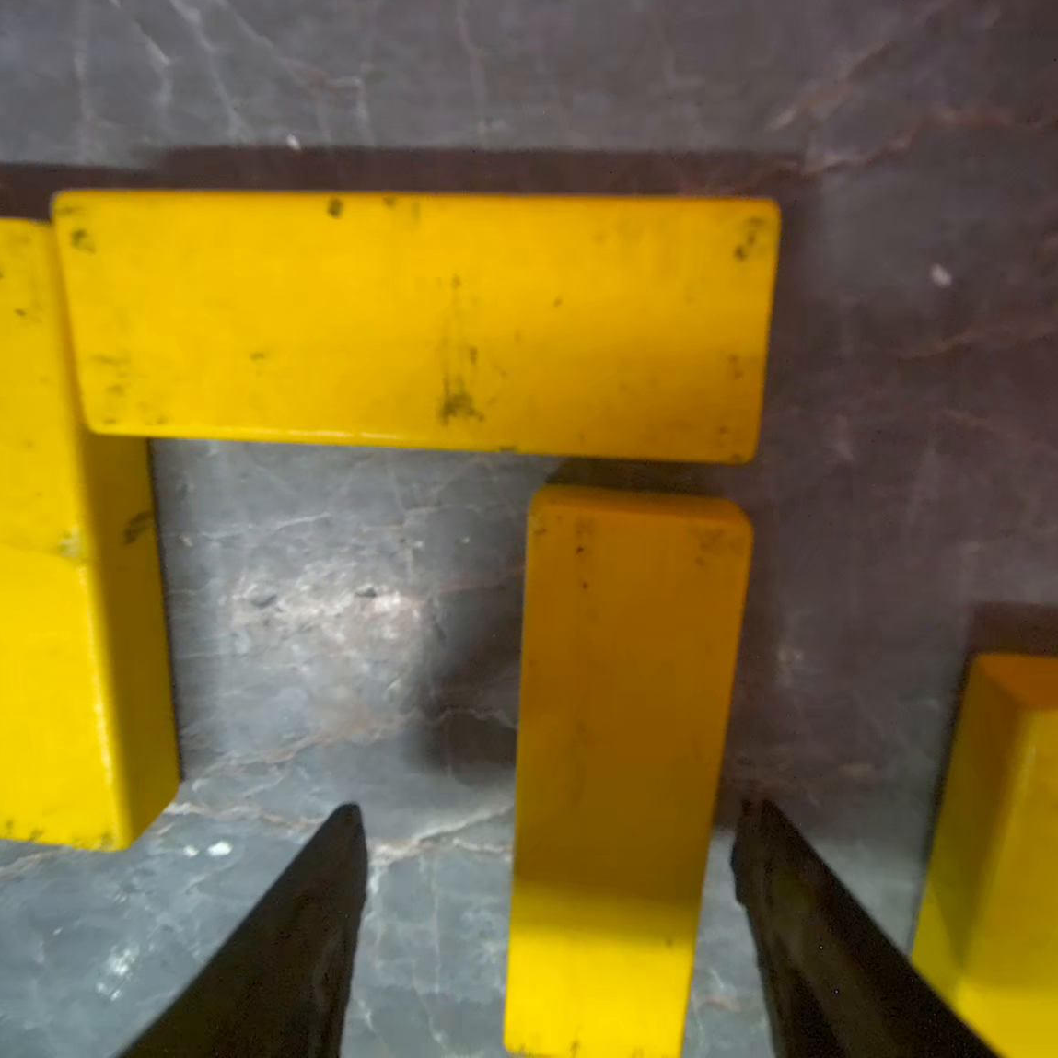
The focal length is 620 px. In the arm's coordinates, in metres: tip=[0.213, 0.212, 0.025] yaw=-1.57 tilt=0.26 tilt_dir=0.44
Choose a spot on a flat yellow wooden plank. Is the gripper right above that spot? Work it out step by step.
Flat yellow wooden plank: at (622, 681)
Spot straight below the gripper: (552, 847)
Offset right in the picture ~ 0.010 m
Offset up in the picture ~ 0.026 m
Picture right, in the arm's axes = (cos(yaw), sin(yaw)) = (cos(-1.57), sin(-1.57)) = (0.001, -1.000)
Picture up, in the arm's axes = (-sin(yaw), cos(yaw)) = (1.000, 0.001)
Move = offset right * picture right + offset up * picture up = 0.010 * (0.001, -1.000) + 0.026 * (1.000, 0.001) = (0.026, -0.010) m
Goal = tip + move = (0.213, 0.212) + (0.026, -0.010) = (0.239, 0.202) m
Distance to move = sqrt(0.026**2 + (-0.010)**2) = 0.028 m
Lined up (within 0.02 m)? 0.028 >= 0.02, so no
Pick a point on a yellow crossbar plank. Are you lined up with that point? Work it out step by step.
Yellow crossbar plank: at (419, 324)
Spot straight below the gripper: (552, 847)
Offset right in the picture ~ -0.018 m
Offset up in the picture ~ 0.072 m
Picture right, in the arm's axes = (cos(yaw), sin(yaw)) = (cos(-1.57), sin(-1.57)) = (0.001, -1.000)
Picture up, in the arm's axes = (-sin(yaw), cos(yaw)) = (1.000, 0.001)
Move = offset right * picture right + offset up * picture up = -0.018 * (0.001, -1.000) + 0.072 * (1.000, 0.001) = (0.072, 0.018) m
Goal = tip + move = (0.213, 0.212) + (0.072, 0.018) = (0.285, 0.230) m
Distance to move = sqrt(0.072**2 + 0.018**2) = 0.074 m
Lined up (within 0.02 m)? 0.074 >= 0.02, so no
